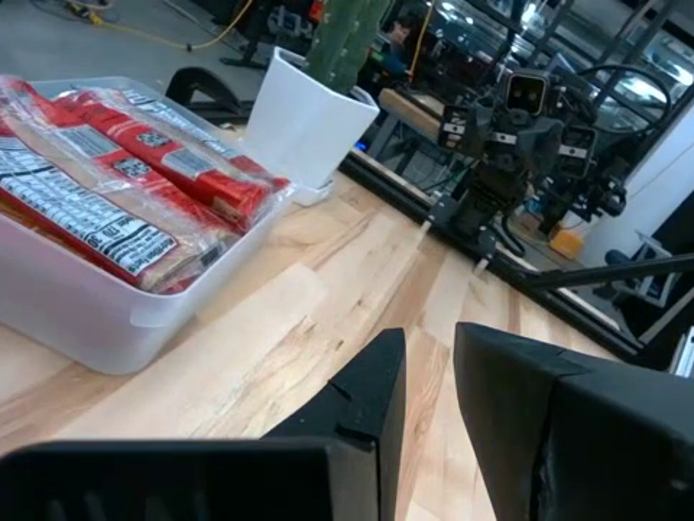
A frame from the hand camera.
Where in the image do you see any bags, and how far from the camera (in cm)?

(78, 161), 28 cm

